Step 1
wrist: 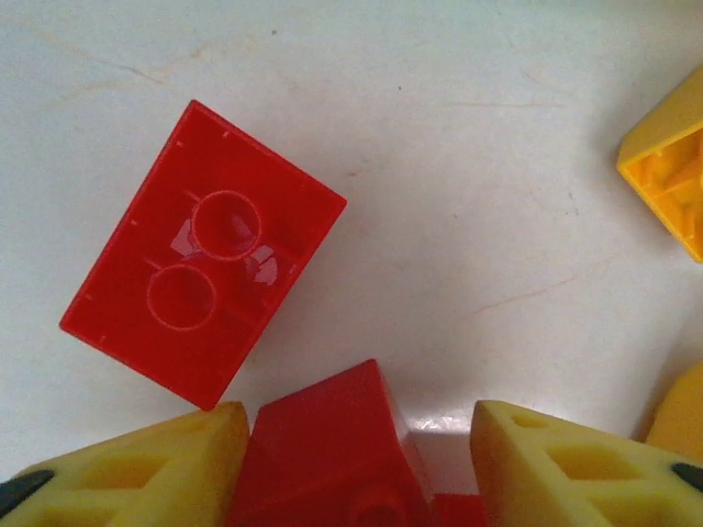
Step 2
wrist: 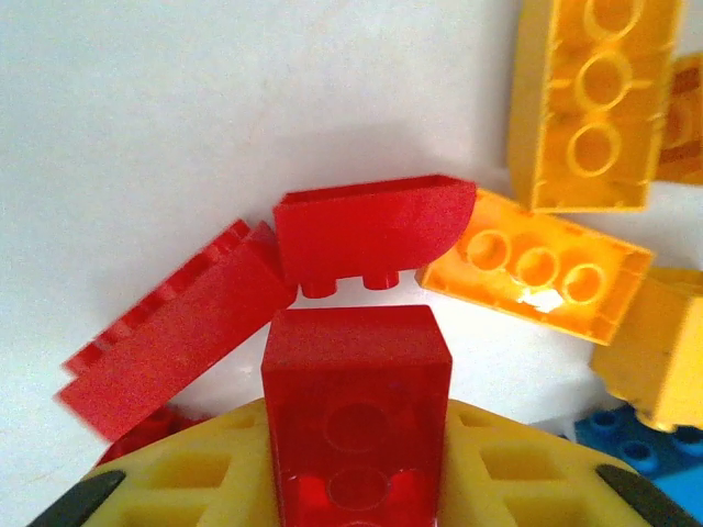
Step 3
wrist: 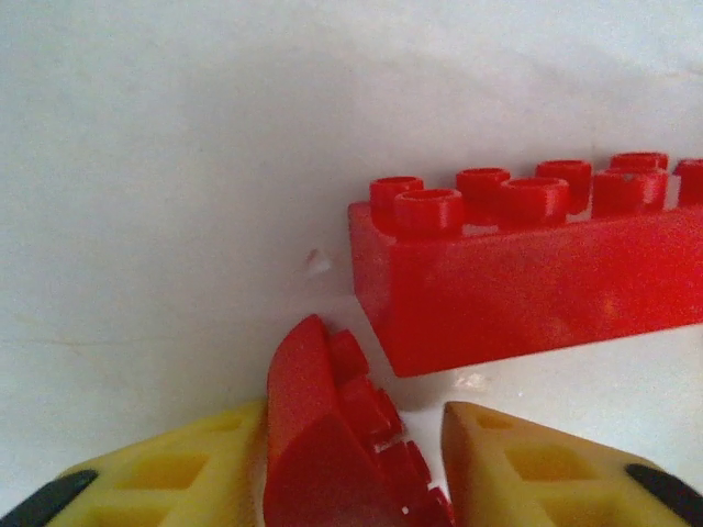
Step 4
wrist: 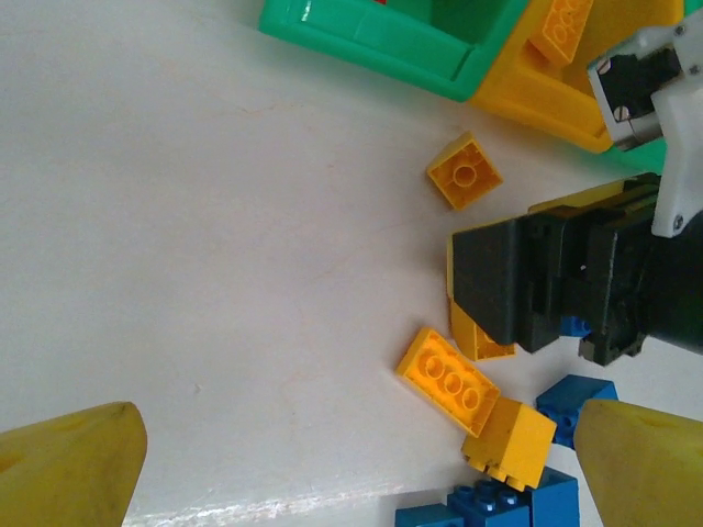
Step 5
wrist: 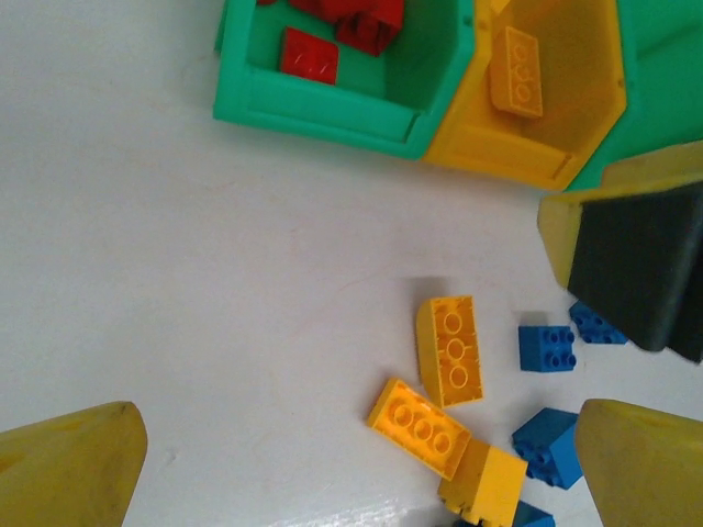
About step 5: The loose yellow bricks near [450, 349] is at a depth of 0.27 m.
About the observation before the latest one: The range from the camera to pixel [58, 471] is 0.07 m.
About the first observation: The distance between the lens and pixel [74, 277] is 0.10 m.
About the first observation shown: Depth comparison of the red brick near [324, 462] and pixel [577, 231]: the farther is pixel [577, 231].
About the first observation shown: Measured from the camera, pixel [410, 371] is 0.11 m away.
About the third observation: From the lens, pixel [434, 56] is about 0.08 m away.
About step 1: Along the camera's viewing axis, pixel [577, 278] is 0.11 m out.
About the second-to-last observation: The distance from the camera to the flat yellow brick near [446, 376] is 0.24 m.
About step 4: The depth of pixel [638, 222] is 0.16 m.
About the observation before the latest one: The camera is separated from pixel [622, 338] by 0.17 m.
